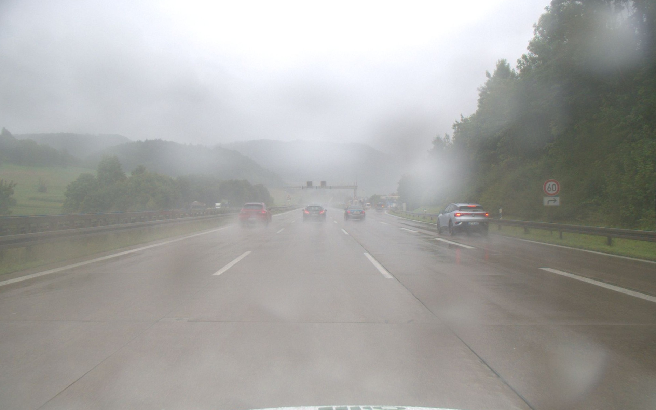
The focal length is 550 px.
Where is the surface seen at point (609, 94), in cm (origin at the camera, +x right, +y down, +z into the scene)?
(1888, -698, 3777)

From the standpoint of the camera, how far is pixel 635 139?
31.3 m

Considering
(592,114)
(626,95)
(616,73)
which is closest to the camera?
(626,95)

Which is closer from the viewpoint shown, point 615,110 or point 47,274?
point 47,274

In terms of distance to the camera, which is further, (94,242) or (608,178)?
(608,178)

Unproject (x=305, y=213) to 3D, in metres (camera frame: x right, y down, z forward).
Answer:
(-2.11, 0.87, 41.46)

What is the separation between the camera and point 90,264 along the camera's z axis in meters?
14.1

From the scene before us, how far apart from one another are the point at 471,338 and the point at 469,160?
194 feet

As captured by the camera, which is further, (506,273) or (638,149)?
(638,149)

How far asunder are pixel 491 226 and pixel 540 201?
2453 mm

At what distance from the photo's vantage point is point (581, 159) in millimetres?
40610

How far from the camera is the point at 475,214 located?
25.9 m

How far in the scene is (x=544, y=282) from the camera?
25359mm

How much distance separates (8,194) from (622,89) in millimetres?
56104

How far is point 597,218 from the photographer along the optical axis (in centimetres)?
3008

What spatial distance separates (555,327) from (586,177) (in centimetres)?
2793

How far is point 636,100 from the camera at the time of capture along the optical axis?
35897 millimetres

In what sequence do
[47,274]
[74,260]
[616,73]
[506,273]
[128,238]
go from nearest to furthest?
[47,274] < [74,260] < [128,238] < [506,273] < [616,73]

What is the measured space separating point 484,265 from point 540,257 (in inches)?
99.0

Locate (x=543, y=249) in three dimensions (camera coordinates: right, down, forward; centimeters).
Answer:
(972, 209, 2547)

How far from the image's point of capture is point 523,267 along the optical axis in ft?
84.1

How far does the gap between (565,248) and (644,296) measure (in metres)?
16.5

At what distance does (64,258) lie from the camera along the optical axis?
49.2ft
